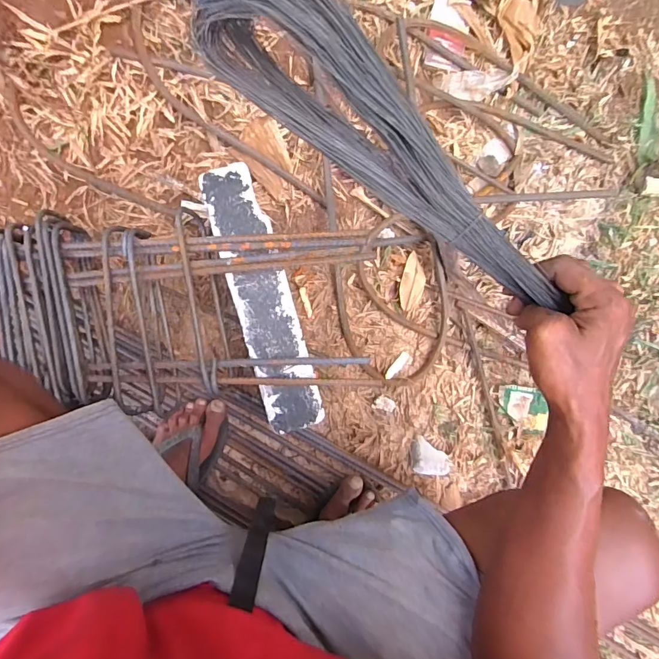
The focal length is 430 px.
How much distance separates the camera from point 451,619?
16.10 inches

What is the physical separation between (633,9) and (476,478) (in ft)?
3.265

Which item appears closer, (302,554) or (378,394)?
(302,554)

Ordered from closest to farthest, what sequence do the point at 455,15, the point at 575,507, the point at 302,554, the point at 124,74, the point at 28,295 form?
the point at 575,507, the point at 302,554, the point at 28,295, the point at 124,74, the point at 455,15

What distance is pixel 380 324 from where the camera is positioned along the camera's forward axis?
0.782 meters

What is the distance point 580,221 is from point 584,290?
62.9 centimetres

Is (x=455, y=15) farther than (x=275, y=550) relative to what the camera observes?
Yes

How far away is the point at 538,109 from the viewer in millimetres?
839

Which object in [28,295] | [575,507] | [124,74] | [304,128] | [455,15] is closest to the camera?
[304,128]

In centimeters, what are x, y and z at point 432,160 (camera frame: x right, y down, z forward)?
(6.8, -11.1, 27.9)

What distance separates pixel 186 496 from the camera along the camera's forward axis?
1.663 feet

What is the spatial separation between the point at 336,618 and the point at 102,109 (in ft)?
2.603

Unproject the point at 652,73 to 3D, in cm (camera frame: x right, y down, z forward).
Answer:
(65.4, -51.8, 85.3)

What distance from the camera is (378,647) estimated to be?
43.4 cm

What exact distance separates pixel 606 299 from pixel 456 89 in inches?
25.68

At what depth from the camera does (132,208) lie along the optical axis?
2.443ft

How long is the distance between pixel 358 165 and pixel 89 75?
0.615m

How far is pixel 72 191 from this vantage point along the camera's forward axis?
742 mm

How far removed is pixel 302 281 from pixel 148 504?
439mm

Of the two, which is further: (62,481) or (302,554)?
(302,554)

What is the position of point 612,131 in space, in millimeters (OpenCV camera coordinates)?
(571, -398, 853)

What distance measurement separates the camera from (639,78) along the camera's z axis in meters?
0.851

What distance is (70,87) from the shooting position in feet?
2.195
